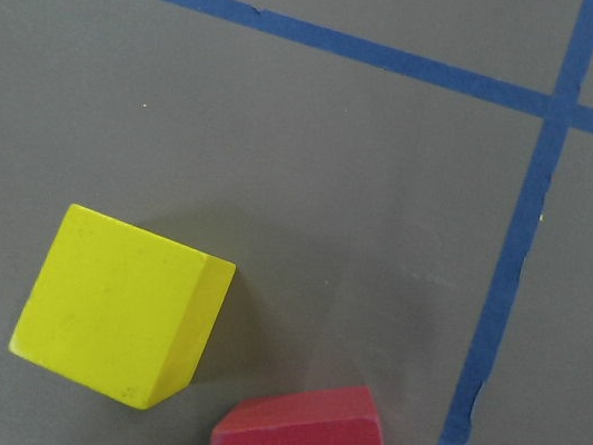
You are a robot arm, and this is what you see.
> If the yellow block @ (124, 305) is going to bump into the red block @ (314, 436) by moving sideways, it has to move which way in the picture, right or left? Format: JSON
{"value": "right"}
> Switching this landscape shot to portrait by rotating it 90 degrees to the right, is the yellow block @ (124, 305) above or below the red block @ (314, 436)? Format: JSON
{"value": "above"}
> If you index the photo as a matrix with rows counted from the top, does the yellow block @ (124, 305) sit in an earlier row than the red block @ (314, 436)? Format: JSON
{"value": "yes"}
